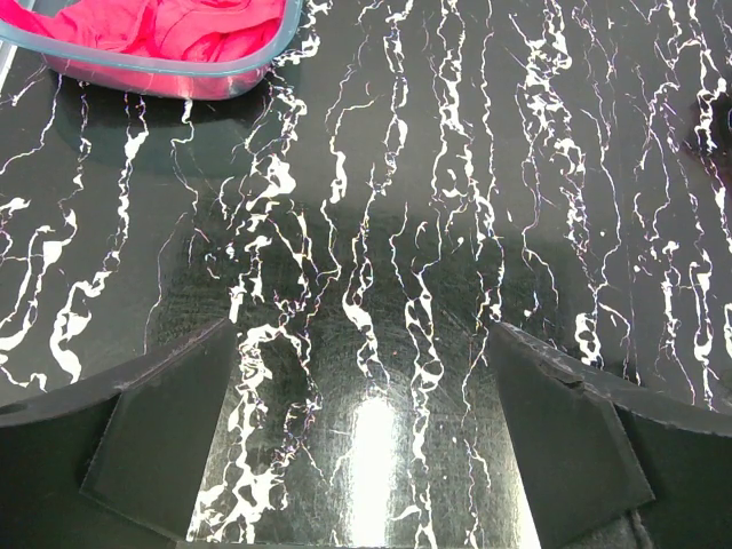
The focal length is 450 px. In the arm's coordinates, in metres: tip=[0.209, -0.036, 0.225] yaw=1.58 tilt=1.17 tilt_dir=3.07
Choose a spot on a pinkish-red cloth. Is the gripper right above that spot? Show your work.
Pinkish-red cloth: at (166, 29)
Spot straight below the gripper: (312, 380)
Error right in the image ~ -0.139 m
Error up in the image ~ 0.286 m
Image right, in the arm's axes = (cos(yaw), sin(yaw)) = (cos(1.58), sin(1.58)) = (-0.009, 1.000)
Image up, in the arm's axes = (-sin(yaw), cos(yaw)) = (-1.000, -0.009)
Move = error right * image right + error up * image up = -0.139 * (-0.009, 1.000) + 0.286 * (-1.000, -0.009) = (-0.285, -0.142) m
Target = tip + move = (0.209, -0.036) + (-0.285, -0.142) = (-0.076, -0.178) m
Length of the move = sqrt((-0.285)**2 + (-0.142)**2) = 0.318 m
Lined up (within 0.02 m)? 0.318 >= 0.02, so no
